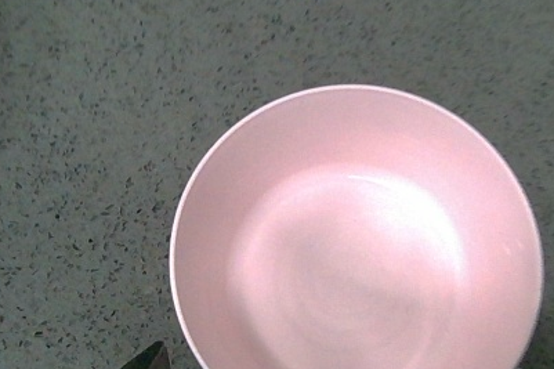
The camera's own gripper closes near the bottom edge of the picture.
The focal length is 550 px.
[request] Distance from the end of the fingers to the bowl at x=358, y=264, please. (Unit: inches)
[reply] 4.7
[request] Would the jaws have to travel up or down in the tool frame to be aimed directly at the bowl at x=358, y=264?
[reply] down
